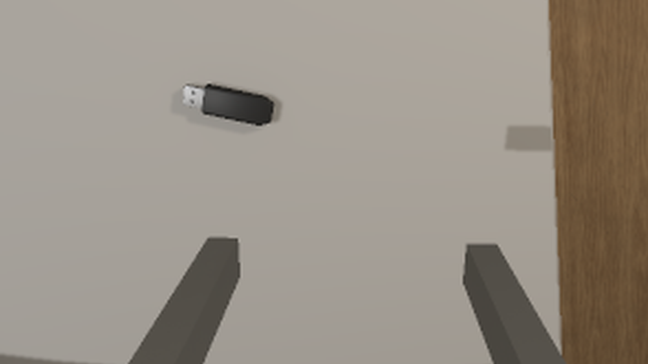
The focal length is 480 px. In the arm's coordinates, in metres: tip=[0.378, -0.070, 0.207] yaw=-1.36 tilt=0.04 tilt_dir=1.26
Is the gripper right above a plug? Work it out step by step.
Plug: at (230, 104)
Going straight down, the gripper lands at: (362, 140)
Gap right in the picture ≈ -0.077 m
Gap up in the picture ≈ 0.021 m
Picture right, in the arm's axes = (cos(yaw), sin(yaw)) = (cos(-1.36), sin(-1.36)) = (0.209, -0.978)
Picture up, in the arm's axes = (-sin(yaw), cos(yaw)) = (0.978, 0.209)
Move = gap right × picture right + gap up × picture up = -0.077 × (0.209, -0.978) + 0.021 × (0.978, 0.209) = (0.004, 0.080) m
Target = tip + move = (0.378, -0.070) + (0.004, 0.080) = (0.382, 0.010) m
Distance to move = √(0.004² + 0.080²) = 0.080 m
Lined up (within 0.02 m)? 0.080 ≥ 0.02, so no
